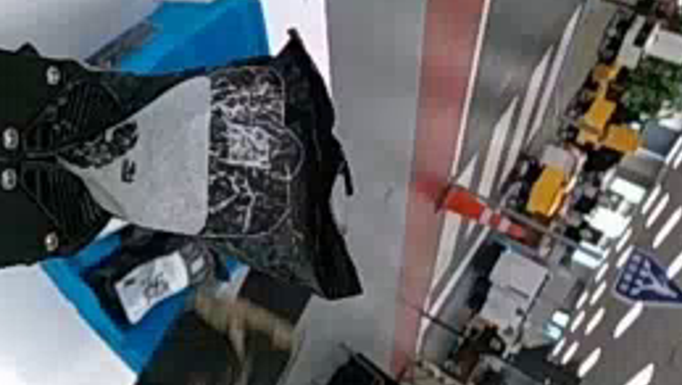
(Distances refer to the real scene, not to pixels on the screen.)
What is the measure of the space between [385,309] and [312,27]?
481.9 cm

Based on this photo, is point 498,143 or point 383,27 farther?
point 498,143

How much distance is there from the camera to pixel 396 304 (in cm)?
551.8

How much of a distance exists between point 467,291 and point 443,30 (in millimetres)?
5440

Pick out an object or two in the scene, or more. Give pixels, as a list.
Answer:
- black packet [251,154]

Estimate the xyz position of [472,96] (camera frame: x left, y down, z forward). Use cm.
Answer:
(-99.4, -73.7, 437.8)

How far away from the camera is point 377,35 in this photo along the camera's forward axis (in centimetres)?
257.0

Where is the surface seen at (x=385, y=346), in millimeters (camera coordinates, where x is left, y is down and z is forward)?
(-448, 1576, 6002)

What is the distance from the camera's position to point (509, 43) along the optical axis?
460.7 centimetres

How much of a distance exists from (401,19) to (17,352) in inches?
97.93

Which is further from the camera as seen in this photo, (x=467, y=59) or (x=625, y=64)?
(x=625, y=64)

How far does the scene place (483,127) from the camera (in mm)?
5144

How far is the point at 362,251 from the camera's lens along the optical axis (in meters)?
3.883

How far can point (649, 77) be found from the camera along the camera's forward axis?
9.526m

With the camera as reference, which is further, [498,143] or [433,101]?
[498,143]

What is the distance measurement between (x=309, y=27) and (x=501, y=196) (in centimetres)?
746.4

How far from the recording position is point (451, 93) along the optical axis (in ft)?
12.878

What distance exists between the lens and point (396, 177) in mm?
3750
